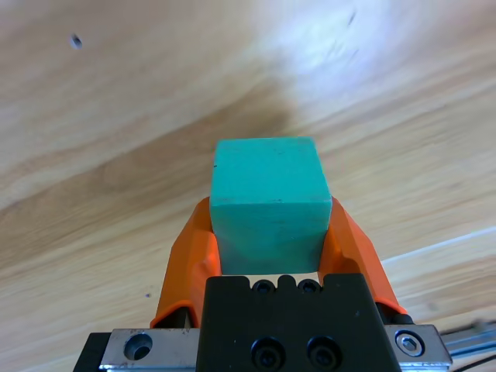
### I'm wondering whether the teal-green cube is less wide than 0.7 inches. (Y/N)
N.

